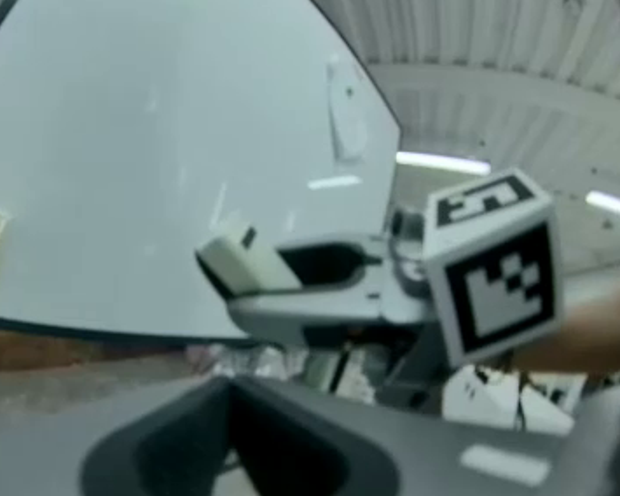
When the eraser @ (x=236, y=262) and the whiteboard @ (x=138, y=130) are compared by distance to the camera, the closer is the eraser.
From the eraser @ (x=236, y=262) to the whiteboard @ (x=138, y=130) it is 12.1 inches.
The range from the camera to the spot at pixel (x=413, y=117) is 109.2 inches.
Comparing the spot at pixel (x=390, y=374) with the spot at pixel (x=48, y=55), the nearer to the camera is the spot at pixel (x=390, y=374).
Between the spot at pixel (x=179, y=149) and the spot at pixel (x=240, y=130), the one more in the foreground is the spot at pixel (x=179, y=149).
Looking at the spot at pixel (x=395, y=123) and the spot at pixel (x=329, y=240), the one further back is the spot at pixel (x=395, y=123).
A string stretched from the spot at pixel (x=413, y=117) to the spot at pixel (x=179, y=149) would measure 119.0 inches.
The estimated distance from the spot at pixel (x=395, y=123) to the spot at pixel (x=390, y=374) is 44.9 inches.
